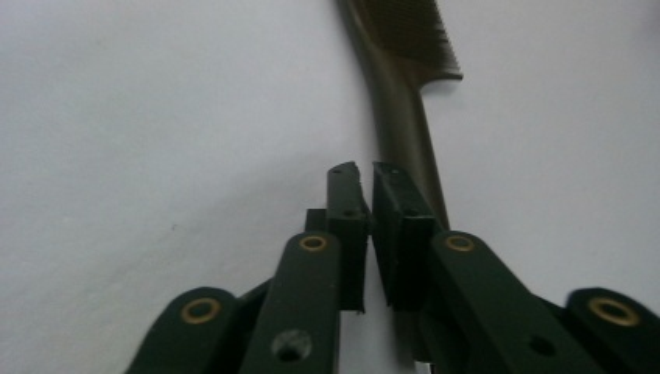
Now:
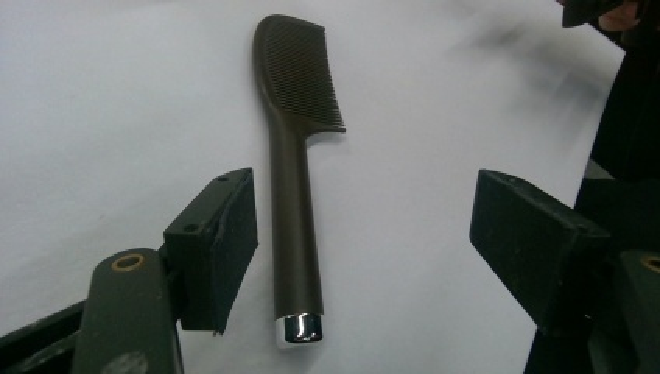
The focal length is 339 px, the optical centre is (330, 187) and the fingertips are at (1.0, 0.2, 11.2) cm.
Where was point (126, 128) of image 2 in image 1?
[182, 91]
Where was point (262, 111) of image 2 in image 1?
[351, 51]
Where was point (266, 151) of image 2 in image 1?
[367, 111]
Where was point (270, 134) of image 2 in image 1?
[367, 85]
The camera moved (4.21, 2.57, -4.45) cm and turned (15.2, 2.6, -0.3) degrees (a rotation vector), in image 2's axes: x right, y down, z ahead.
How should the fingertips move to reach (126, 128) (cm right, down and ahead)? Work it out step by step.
Same point in image 1: (182, 91)
Lens distortion: small
With the camera's turn undone = (182, 91) rotated by (-15.2, -2.6, 0.3) degrees = (170, 182)
Shift in y = 182 - 128 = 54 px
Pixels from centre = 182 - 187 = -5 px
Depth = (focal length * move down - pixels from centre * move ahead) / shift = (339 * 2.57 - (-5) * (-4.45)) / 54 = (871.23 - 22.25) / 54 = 848.98 / 54 = 15.7 cm
Right of the camera = (x - centre x) * depth / focal length = (126 - 330) * 15.7 / 339 = -9.4 cm
Down from the camera = (y - centre y) * depth / focal length = (128 - 187) * 15.7 / 339 = -2.7 cm
From the fingertips = (right, down, depth) - fingertips = (-9.4, -2.7, 15.7) - (1.0, 0.2, 11.2) = (-10.4, -2.9, 4.5) cm
Is that point where the fingertips would close? no
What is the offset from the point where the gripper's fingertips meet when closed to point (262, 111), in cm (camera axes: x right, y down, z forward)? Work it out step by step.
Same point in image 1: (351, 51)
Lens distortion: small
With the camera's turn undone = (351, 51) rotated by (-15.2, -2.6, 0.3) degrees = (335, 148)
Shift in x = 335 - 262 = 73 px
Pixels from centre = 335 - 330 = 5 px
Depth = (focal length * move right - pixels from centre * move ahead) / shift = (339 * 4.21 - 5 * (-4.45)) / 73 = (1427.19 - (-22.25)) / 73 = 1449.44 / 73 = 19.9 cm
Right of the camera = (x - centre x) * depth / focal length = (262 - 330) * 19.9 / 339 = -4.0 cm
Down from the camera = (y - centre y) * depth / focal length = (111 - 187) * 19.9 / 339 = -4.5 cm
From the fingertips = (right, down, depth) - fingertips = (-4.0, -4.5, 19.9) - (1.0, 0.2, 11.2) = (-5.0, -4.7, 8.7) cm
Is that point where the fingertips would close? no
